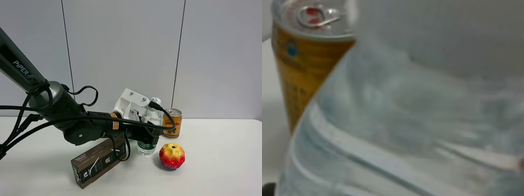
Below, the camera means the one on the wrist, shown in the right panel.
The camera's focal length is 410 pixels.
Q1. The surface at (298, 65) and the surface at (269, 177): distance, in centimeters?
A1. about 7.6 centimeters

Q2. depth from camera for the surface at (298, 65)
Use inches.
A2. about 7.0 inches

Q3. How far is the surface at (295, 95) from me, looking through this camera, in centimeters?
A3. about 19.2 centimeters

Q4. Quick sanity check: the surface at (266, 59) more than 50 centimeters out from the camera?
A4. no

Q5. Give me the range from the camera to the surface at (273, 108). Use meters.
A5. about 0.270 meters

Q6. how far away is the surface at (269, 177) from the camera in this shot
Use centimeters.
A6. about 22.1 centimeters

